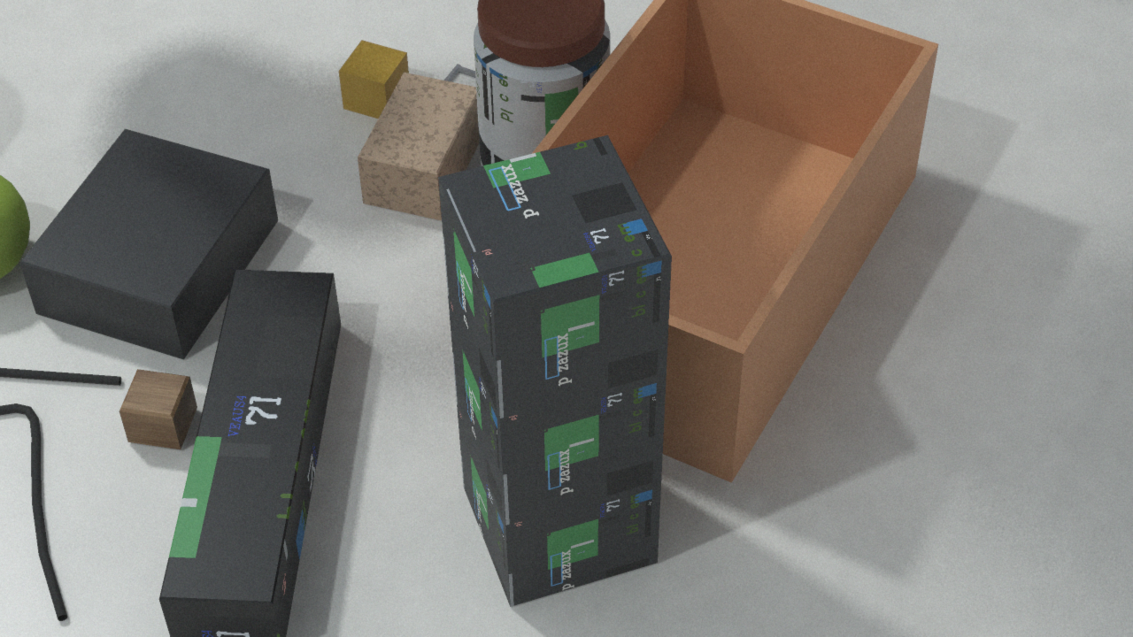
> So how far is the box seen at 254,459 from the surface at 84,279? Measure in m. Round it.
0.14
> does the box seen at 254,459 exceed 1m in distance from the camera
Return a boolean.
False
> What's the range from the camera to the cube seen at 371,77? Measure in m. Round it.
1.00
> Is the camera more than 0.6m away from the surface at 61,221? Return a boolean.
True
